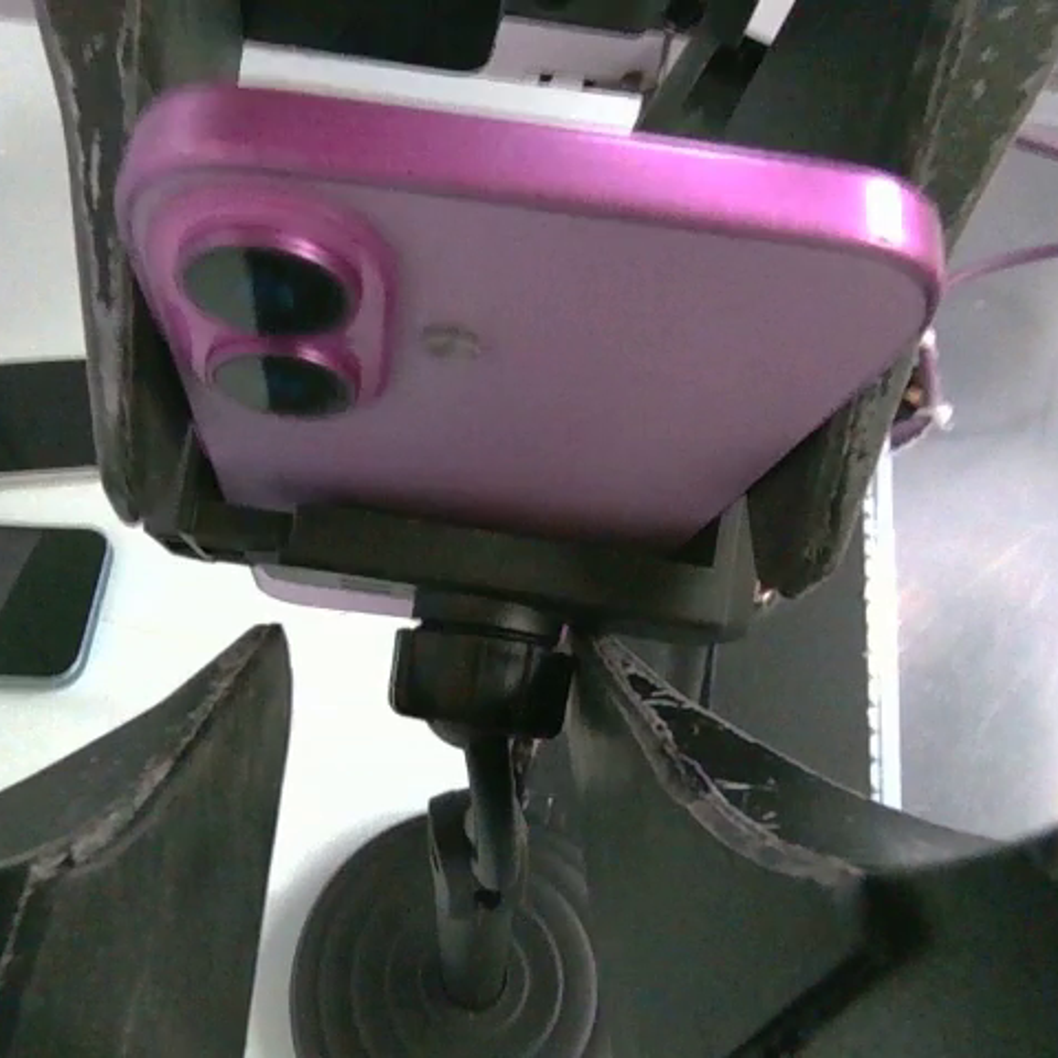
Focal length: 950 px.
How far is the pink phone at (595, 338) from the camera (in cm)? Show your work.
Physical span ≈ 6.7 cm
Edges: (139, 283), (878, 373)
Apparent span = sqrt((878 - 139)^2 + (373 - 283)^2) = 744 px
Distance from the camera = focal length * physical span / apparent span = 950 * 6.7 / 744 = 8.6 cm
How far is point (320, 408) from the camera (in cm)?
9.4
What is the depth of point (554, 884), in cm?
31.4
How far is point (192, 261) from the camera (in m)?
0.077
